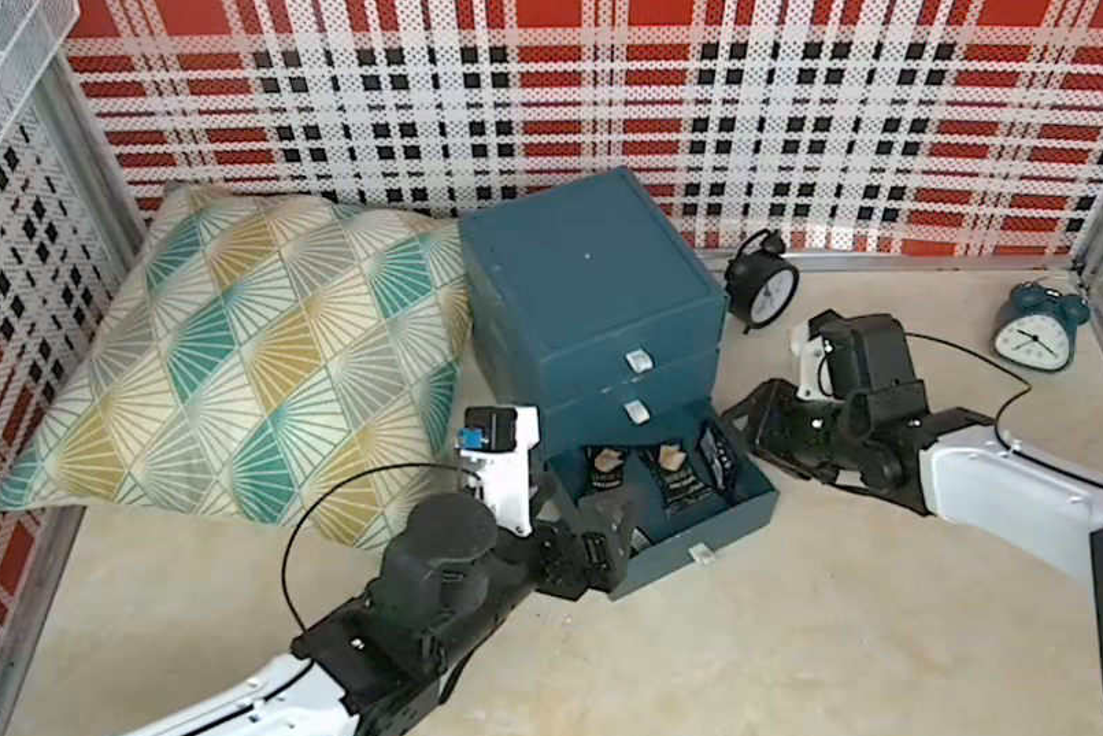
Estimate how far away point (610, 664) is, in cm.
92.1
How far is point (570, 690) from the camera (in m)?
0.894
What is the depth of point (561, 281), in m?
0.915
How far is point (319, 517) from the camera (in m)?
0.911
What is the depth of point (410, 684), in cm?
61.9
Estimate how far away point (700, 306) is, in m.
0.904
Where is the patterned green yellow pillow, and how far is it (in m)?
(284, 362), 0.943 m
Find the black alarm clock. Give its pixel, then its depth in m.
(762, 283), 1.124 m
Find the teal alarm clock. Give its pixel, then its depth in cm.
(1037, 325), 109.8 cm
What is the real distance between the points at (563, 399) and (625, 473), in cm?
15.0
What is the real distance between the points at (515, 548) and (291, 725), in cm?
20.3
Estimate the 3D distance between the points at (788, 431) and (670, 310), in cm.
14.7
